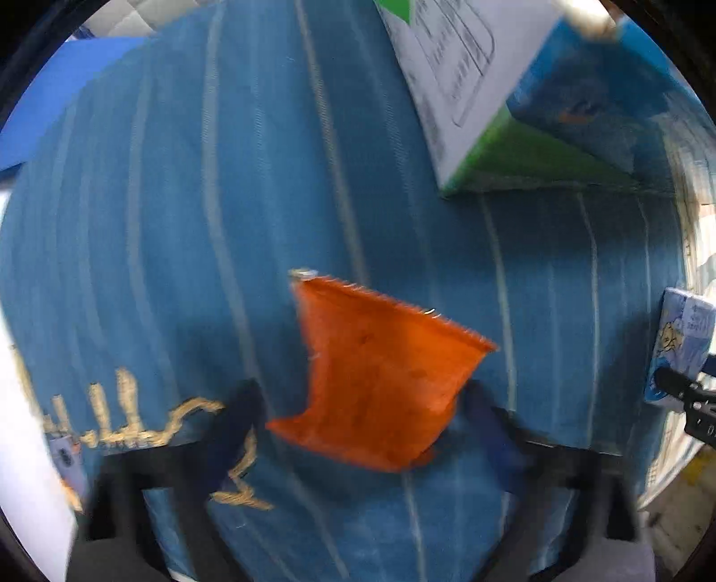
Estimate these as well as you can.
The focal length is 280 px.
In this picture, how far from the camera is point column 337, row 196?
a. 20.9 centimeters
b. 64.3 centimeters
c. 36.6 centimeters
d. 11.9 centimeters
d
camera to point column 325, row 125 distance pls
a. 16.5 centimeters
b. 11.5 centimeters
b
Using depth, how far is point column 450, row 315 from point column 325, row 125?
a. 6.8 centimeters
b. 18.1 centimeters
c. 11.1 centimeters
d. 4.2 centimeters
c
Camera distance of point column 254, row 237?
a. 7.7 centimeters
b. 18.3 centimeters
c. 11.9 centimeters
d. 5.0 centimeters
c
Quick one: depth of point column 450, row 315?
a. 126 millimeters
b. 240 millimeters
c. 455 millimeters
a
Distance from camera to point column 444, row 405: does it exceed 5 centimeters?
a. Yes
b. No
a
